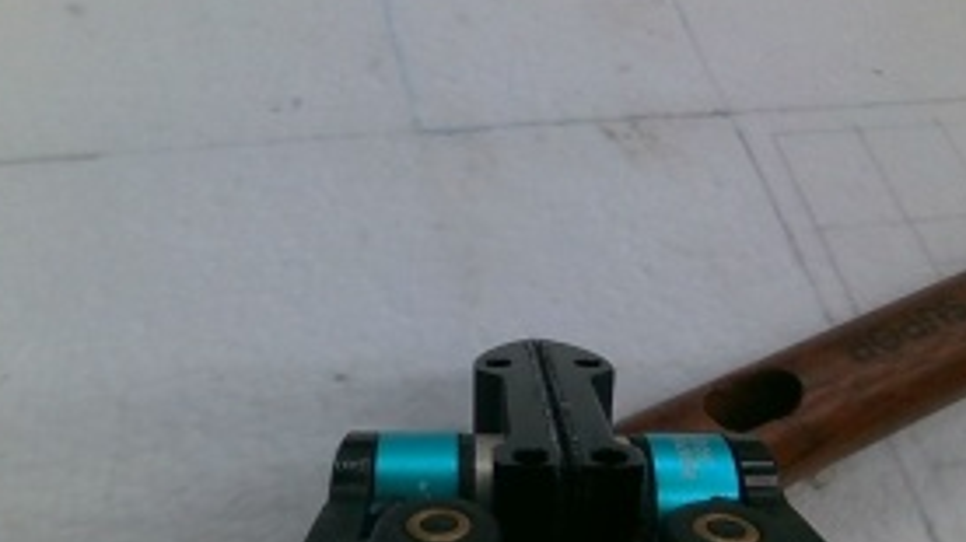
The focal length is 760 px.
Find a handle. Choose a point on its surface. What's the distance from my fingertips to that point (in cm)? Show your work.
Where the fingertips would meet: pixel (530, 424), depth ~ 11.4 cm
Handle: pixel (950, 323), depth ~ 11.4 cm
Ahead = object depth - fingertip depth = 11.4 - 11.4 = 0.0 cm
Right of the fingertips ~ 6.3 cm
Down from the fingertips ~ -1.5 cm
Distance = sqrt(ahead**2 + right**2 + down**2) = sqrt(0.0**2 + 6.3**2 + (-1.5)**2) = 6.5 cm
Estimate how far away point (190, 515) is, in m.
0.103
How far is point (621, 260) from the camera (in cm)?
13.3
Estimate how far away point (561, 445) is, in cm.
8.0
